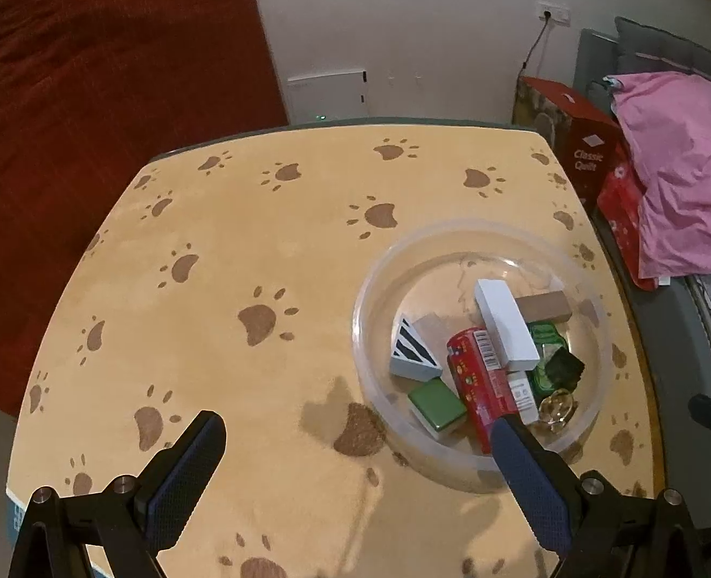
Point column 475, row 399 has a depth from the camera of 208 mm.
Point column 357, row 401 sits 254 mm from the camera.
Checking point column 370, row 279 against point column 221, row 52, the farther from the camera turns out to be point column 221, row 52.
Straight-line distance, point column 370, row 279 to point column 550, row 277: 186 mm.
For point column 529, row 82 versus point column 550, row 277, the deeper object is point column 529, row 82.
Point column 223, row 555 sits 186 mm from the camera.
